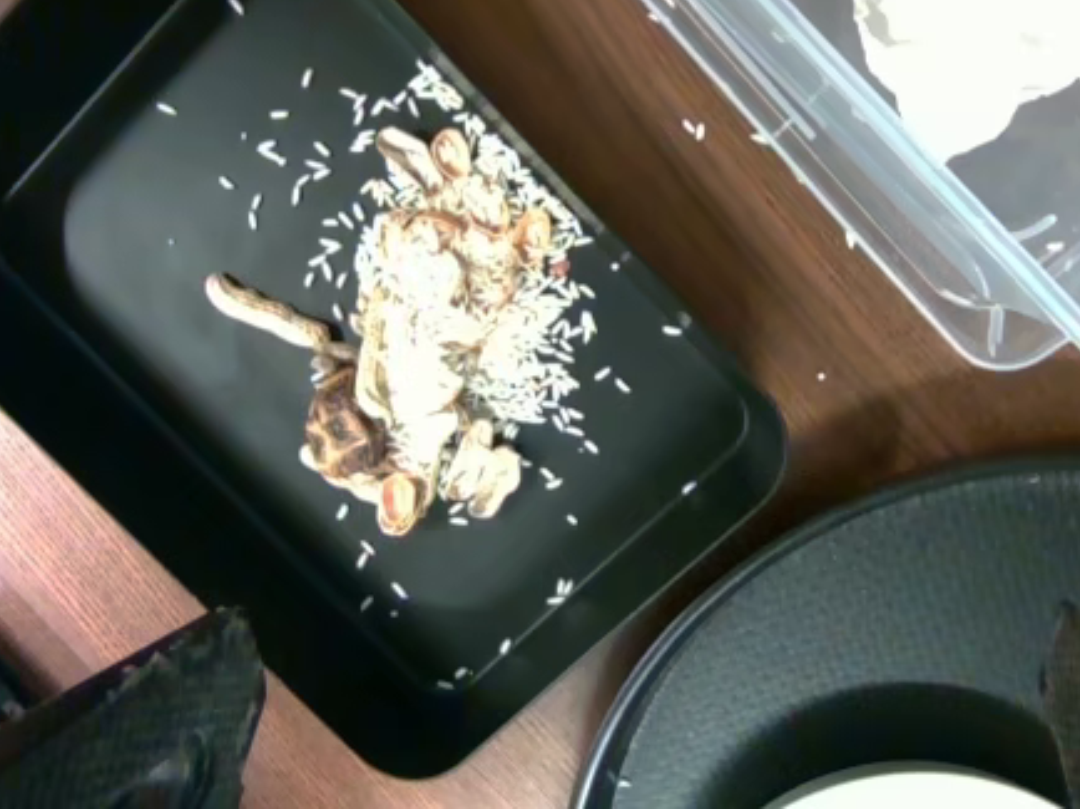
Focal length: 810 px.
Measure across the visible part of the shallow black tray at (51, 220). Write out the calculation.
Real size ≈ 27.3 cm
Edges: (7, 17), (626, 617)
Size in pixels = √((626 - 7)² + (617 - 17)²) = 862 px
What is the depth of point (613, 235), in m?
0.273
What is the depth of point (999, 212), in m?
0.273
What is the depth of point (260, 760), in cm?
32.0
